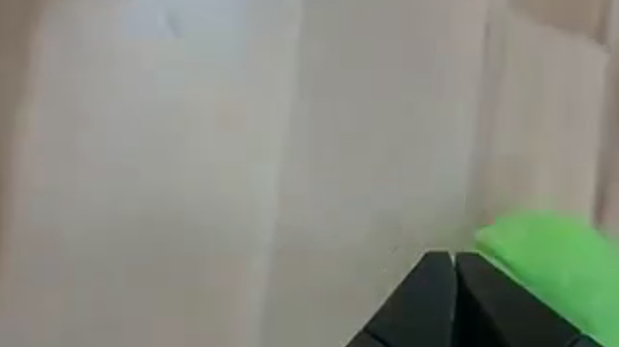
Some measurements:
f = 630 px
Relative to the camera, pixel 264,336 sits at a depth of 0.117 m.
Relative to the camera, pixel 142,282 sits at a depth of 0.107 m.
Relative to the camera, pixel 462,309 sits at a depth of 0.086 m.
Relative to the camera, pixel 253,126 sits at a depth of 0.115 m.
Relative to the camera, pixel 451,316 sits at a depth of 0.078 m.
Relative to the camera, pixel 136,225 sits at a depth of 0.107 m.
